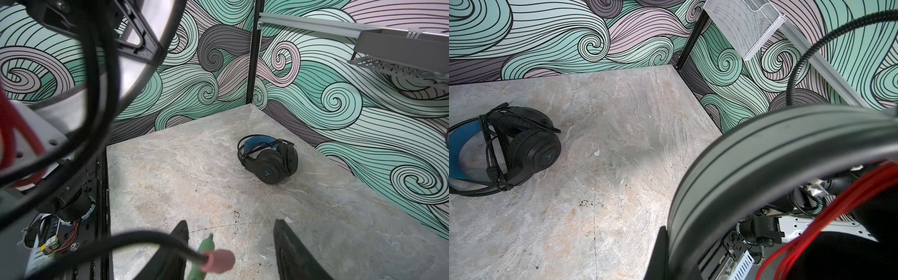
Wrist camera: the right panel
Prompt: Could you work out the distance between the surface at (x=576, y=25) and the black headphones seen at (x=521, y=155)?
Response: 403 mm

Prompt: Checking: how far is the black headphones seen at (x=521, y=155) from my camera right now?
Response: 332 mm

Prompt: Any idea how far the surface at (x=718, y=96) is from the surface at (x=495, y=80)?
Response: 854 mm

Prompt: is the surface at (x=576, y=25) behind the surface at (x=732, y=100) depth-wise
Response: nope

